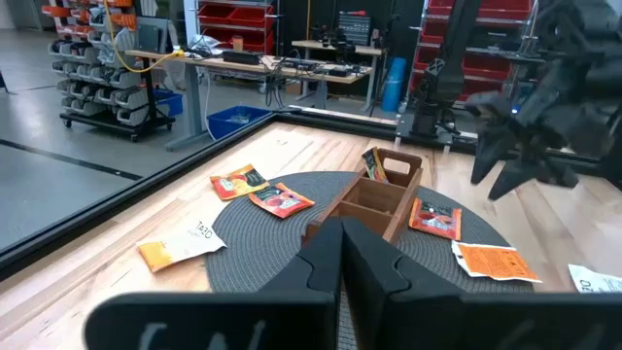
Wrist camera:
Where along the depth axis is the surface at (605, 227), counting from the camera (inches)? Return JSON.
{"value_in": 17.9}
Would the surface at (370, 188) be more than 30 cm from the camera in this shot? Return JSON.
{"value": true}
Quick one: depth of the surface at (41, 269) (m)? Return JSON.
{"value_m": 0.303}
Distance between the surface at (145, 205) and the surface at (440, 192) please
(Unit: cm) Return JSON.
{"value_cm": 44.5}
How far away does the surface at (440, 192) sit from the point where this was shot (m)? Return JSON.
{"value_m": 0.516}
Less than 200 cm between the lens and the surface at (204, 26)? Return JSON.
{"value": false}
